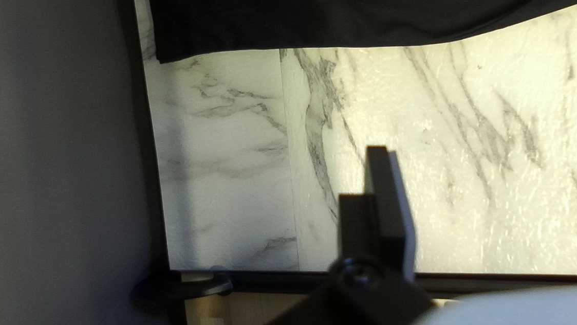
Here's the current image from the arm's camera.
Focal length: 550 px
Comparing how far the spot at (545, 243) and the spot at (371, 199) are from the camera, the nearer is the spot at (371, 199).
The depth of the spot at (68, 323) is 542 millimetres.
The front-to-back separation from the spot at (545, 120) back to the spot at (228, 111) is 88 millimetres.
The image puts the spot at (29, 105) at a depth of 500 millimetres.
In camera coordinates, the spot at (219, 160) has a depth of 614 millimetres.
